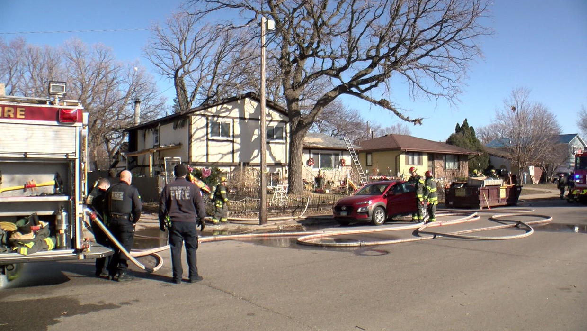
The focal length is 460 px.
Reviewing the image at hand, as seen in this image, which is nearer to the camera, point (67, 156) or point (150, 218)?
point (67, 156)

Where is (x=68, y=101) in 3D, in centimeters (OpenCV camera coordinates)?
(-335, -95, 682)

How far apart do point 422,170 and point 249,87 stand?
17.0 metres

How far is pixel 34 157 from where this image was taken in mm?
6418

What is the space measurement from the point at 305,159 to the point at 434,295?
87.9 ft

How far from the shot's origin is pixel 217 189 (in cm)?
1407

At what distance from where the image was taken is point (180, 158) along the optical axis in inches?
917

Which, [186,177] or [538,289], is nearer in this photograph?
[538,289]

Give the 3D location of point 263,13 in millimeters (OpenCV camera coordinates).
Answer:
(-1376, -7079, 21344)

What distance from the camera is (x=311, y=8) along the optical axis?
20.6m

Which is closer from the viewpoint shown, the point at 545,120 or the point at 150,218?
the point at 150,218

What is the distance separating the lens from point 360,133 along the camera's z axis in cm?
6400

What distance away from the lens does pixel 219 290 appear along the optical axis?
650cm

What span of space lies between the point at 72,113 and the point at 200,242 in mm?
5099

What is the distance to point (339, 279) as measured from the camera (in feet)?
23.4

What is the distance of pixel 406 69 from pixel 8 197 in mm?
17716

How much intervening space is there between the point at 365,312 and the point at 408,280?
1.79 metres

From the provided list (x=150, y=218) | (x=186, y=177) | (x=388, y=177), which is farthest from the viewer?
(x=388, y=177)

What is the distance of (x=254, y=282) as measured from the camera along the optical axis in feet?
22.9

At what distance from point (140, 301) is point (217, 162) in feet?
63.9

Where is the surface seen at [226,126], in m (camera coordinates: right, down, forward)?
(-3.74, -2.17, 25.83)

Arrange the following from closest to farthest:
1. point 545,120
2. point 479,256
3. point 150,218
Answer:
point 479,256 < point 150,218 < point 545,120

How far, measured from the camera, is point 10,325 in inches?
197
